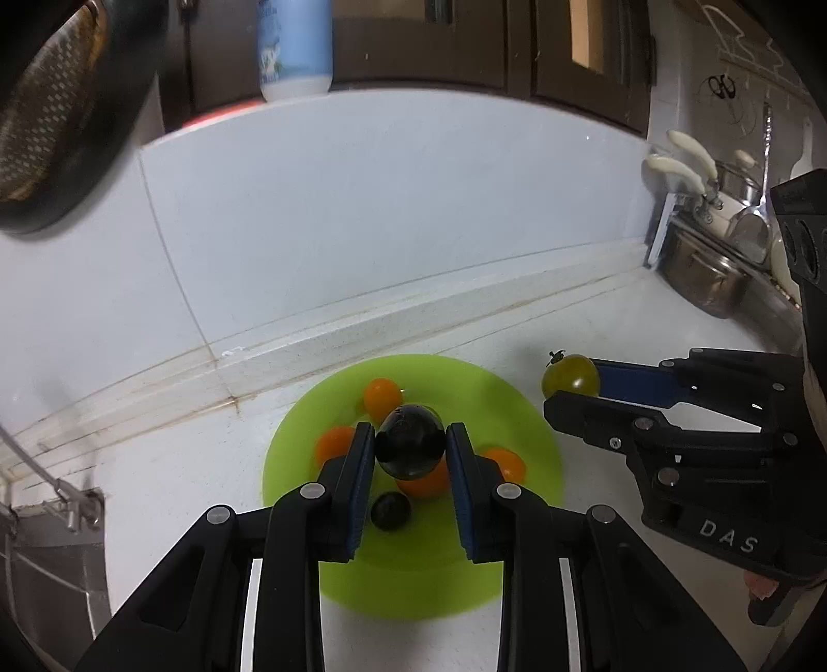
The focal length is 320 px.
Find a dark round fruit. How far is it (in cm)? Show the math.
Location: (409, 446)
Edge pixels: (387, 473), (433, 412)
Size in the image = sqrt((433 - 387)^2 + (473 - 412)^2) = 76 px
True size: about 2.8 cm
Distance from the camera = focal length * true size / size in the image = 320 * 2.8 / 76 = 11.8 cm
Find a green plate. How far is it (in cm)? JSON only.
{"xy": [414, 570], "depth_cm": 16.4}
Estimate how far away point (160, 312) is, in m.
0.20
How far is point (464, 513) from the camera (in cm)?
7.6
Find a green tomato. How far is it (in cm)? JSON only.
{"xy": [572, 371], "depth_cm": 12.5}
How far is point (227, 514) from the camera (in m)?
0.06
